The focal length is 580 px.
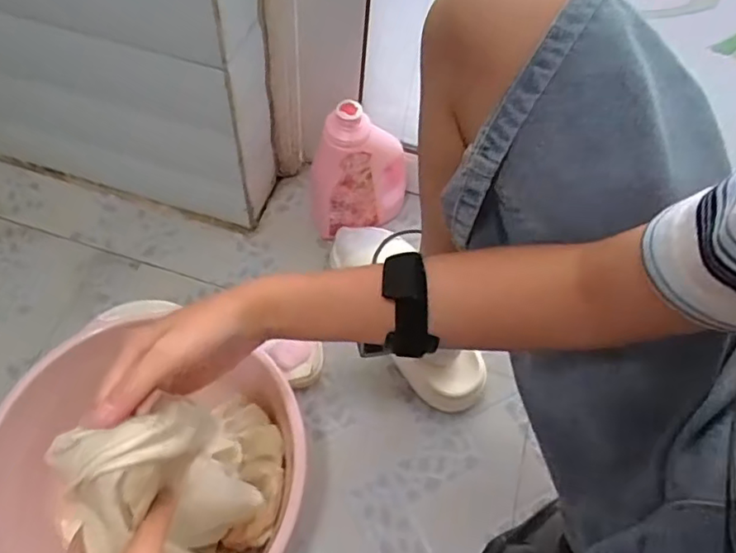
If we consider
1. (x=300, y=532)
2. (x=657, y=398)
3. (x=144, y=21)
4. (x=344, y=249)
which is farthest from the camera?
(x=344, y=249)

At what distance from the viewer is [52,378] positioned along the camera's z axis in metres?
0.565

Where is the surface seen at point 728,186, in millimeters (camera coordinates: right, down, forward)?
(166, -42, 276)

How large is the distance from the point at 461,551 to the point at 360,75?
0.554 metres

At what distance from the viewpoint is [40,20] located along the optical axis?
0.575 m

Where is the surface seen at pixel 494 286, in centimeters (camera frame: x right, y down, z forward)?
(7.9, 0.6, 37.1)

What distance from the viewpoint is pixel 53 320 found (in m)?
0.744

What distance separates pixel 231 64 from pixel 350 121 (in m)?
0.163

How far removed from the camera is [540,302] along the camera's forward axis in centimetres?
36.6

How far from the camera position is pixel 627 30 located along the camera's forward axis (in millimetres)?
346

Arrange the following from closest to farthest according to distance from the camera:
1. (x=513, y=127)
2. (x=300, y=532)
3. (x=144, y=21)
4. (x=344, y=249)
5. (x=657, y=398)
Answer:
(x=513, y=127) < (x=657, y=398) < (x=144, y=21) < (x=300, y=532) < (x=344, y=249)

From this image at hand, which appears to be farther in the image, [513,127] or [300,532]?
[300,532]

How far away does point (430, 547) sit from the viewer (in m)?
0.648

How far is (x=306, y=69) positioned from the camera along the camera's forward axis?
0.693m

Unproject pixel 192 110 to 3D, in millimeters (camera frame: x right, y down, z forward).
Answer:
(-200, -190, 644)

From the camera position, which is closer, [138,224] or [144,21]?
[144,21]

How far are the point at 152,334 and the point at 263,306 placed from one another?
0.074 metres

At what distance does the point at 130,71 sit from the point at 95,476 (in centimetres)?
44.2

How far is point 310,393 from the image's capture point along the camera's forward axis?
28.28 inches

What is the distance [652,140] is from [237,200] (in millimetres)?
552

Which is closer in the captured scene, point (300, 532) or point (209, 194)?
point (300, 532)

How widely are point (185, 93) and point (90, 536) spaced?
441 millimetres

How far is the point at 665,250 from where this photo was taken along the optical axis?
0.983ft
